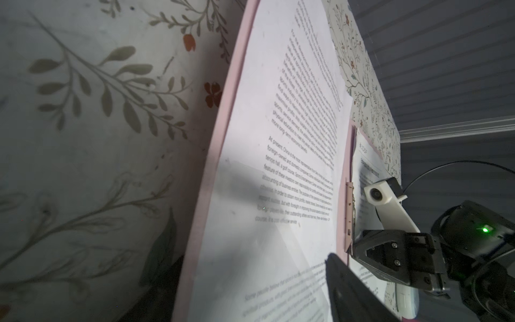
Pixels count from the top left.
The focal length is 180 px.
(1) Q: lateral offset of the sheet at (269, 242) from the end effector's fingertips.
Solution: right: 8 mm
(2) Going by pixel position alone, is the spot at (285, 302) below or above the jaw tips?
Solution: below
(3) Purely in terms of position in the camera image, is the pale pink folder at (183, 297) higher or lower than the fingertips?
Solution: lower
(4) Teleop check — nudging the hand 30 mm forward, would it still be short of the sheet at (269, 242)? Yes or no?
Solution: no
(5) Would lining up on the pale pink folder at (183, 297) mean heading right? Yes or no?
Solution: no
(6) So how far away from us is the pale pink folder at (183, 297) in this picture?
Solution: 73 mm
